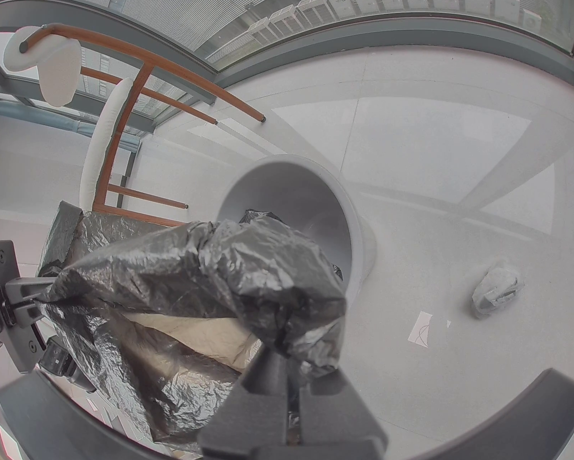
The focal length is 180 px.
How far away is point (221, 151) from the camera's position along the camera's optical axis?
696mm

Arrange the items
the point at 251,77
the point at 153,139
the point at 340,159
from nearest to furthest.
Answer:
1. the point at 340,159
2. the point at 251,77
3. the point at 153,139

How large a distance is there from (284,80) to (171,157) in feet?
2.974

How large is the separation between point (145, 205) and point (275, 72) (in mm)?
1411

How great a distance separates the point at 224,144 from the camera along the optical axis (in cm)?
69.2

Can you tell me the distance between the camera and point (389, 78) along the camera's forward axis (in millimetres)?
335

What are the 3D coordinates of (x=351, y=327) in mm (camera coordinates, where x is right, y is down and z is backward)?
(135, 209, -357)

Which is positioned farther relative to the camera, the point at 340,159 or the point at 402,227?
the point at 340,159

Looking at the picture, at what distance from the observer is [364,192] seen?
1.205ft

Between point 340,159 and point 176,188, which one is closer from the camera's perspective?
point 340,159

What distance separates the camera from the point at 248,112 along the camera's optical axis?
1.696 feet

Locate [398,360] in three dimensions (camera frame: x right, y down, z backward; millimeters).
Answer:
(221, 261, -288)

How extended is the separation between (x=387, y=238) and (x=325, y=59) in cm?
56.7

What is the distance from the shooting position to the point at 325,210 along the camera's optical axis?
365 mm

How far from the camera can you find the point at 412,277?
298mm

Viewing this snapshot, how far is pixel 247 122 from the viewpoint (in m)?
0.622

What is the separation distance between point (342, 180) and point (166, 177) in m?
1.150

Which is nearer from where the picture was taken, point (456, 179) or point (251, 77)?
point (456, 179)

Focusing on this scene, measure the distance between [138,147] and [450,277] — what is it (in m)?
3.125

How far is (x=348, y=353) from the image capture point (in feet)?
1.152

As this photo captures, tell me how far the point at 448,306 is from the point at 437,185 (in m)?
0.224

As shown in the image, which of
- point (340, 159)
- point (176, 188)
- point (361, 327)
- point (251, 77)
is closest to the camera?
point (361, 327)

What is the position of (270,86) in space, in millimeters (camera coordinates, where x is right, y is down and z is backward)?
(-65, -525, -575)
